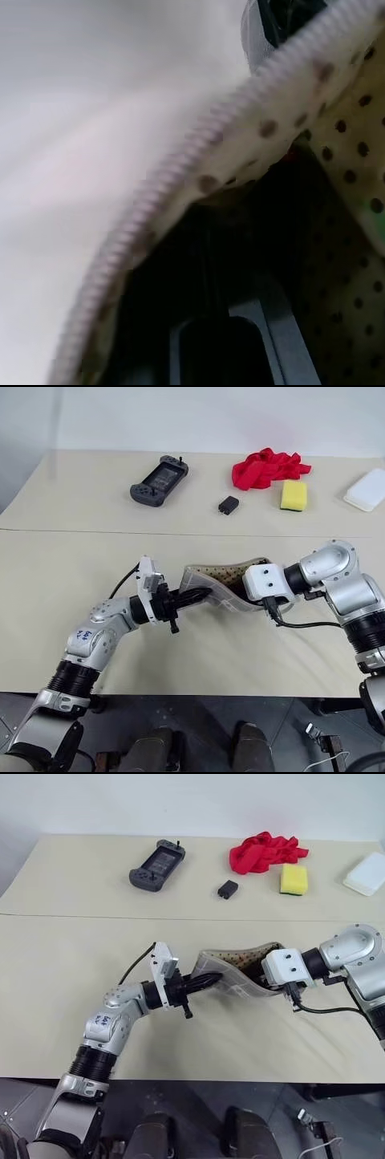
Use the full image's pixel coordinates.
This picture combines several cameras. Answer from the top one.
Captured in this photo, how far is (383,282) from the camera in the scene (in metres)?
0.073

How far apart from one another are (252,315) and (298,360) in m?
0.010

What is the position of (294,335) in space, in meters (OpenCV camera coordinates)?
(0.018, 0.025, 0.055)

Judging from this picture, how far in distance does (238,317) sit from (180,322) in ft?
0.034

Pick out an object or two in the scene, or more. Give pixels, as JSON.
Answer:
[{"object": "zipper", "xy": [193, 160]}, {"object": "pale green trace", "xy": [380, 229]}]

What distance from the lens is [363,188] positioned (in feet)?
0.237

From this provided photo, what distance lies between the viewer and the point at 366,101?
68 mm

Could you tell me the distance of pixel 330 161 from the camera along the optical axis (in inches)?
3.08

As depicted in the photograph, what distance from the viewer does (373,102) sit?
6.7 centimetres

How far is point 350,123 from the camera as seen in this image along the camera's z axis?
72mm

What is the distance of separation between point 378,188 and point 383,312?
2.9 cm

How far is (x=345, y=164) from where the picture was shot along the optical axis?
7.4 centimetres

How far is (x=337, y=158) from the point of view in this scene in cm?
7.6

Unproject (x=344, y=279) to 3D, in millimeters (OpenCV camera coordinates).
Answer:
(38, 22, 80)
